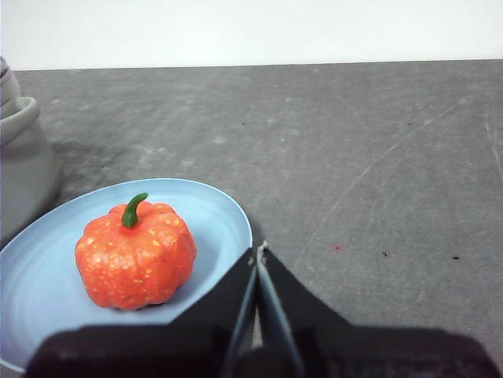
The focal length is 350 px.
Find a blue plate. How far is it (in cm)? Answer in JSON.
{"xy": [212, 213], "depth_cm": 32.8}
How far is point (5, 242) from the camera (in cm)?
28.8
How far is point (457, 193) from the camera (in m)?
0.338
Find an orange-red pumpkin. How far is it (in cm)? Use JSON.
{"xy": [136, 256], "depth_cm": 22.6}
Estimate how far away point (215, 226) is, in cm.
31.7
